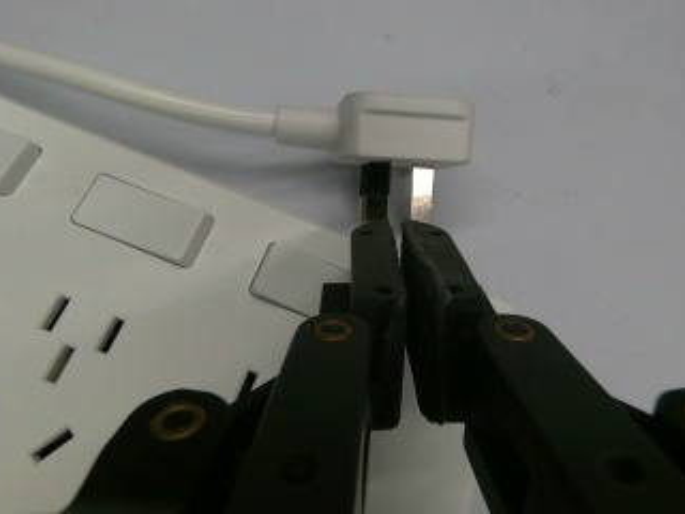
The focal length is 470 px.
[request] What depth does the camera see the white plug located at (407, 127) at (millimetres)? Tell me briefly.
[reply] Roughly 118 mm from the viewpoint.
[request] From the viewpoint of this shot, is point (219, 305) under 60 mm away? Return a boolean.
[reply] False
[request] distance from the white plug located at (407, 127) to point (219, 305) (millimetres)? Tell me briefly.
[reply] Just about 63 mm.
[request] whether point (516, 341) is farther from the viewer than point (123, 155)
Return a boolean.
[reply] False
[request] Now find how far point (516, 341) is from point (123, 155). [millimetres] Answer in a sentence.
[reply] That's roughly 100 mm.
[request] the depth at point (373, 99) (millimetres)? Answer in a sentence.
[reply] I'd estimate 116 mm.
